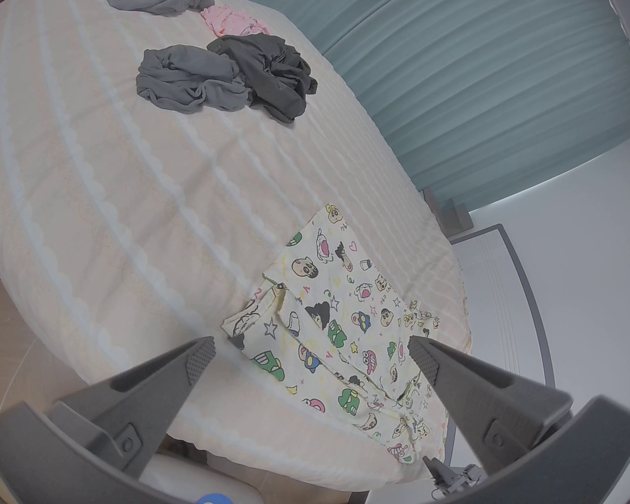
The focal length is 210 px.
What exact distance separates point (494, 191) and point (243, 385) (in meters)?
2.071

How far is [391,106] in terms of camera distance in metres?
1.218

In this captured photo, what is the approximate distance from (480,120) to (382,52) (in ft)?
2.703

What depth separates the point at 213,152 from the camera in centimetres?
26.3

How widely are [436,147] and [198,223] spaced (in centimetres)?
169.3

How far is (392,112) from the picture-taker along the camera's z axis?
1.245 metres

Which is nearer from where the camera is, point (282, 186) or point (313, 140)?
point (282, 186)

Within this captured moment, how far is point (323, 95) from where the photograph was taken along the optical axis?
25.73 inches

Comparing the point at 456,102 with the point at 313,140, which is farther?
the point at 456,102

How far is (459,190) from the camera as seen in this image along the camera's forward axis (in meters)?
1.492

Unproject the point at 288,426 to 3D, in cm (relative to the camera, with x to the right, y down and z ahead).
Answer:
(-3.3, 22.8, 22.3)

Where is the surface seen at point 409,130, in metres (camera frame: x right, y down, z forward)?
(0.702, -0.885, 1.300)

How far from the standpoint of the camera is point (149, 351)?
0.151 metres

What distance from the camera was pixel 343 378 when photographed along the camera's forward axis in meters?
0.294

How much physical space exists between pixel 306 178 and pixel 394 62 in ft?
4.428

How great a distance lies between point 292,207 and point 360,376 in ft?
1.053

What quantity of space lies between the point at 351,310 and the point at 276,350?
0.186 metres

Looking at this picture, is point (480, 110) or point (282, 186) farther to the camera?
point (480, 110)

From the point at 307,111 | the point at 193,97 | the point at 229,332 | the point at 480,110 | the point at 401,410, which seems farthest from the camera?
the point at 480,110

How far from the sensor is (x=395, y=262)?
0.604 metres

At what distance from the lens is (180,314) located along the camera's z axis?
18.3 cm

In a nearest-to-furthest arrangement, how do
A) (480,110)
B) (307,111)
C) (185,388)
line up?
(185,388) < (307,111) < (480,110)

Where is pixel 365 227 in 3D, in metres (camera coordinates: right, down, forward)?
(0.129, -0.062, 0.522)
